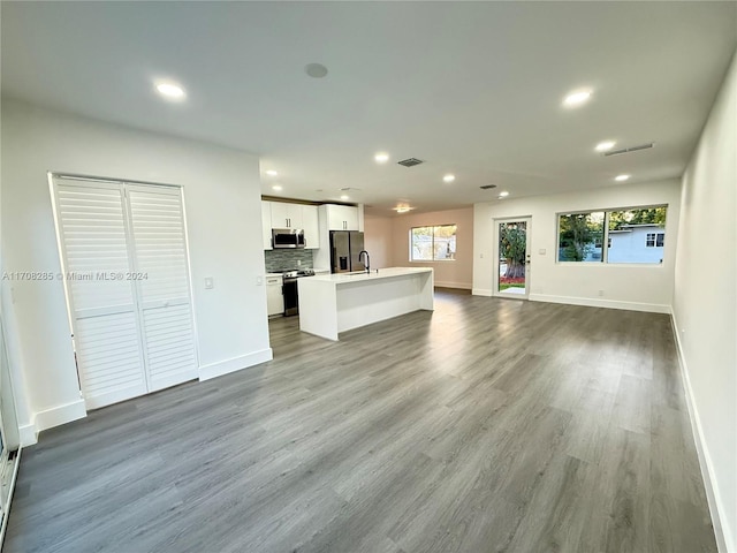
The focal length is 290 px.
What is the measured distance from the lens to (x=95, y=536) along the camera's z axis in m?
1.51

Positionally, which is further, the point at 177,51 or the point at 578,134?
the point at 578,134

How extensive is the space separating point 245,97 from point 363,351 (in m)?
3.10

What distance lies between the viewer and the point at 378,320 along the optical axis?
5.64 metres

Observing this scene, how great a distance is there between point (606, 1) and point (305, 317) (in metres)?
4.76

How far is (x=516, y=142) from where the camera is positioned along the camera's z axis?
3.36 metres

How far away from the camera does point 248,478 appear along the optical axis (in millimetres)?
1856

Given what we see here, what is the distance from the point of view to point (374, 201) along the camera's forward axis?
7.38 metres

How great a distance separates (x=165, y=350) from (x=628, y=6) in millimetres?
4326

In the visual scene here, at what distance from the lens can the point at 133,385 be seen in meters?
2.89

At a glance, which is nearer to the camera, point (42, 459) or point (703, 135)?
point (42, 459)

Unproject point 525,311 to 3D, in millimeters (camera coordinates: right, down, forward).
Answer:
(3297, 737, 6176)

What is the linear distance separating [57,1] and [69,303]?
7.23ft

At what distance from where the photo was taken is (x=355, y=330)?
5.15m

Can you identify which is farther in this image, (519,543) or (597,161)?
(597,161)

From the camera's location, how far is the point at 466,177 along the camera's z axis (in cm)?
508

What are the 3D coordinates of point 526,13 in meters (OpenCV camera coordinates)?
(0.80, -1.33, 1.49)

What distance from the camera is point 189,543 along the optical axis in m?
1.46

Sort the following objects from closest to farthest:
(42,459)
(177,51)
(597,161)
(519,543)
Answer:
(519,543)
(177,51)
(42,459)
(597,161)

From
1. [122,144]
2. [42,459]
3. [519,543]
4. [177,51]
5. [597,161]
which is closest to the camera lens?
[519,543]

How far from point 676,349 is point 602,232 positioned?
339cm

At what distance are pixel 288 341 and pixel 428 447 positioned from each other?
3.00 meters

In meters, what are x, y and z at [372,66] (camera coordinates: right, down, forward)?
(0.03, -1.36, 1.91)
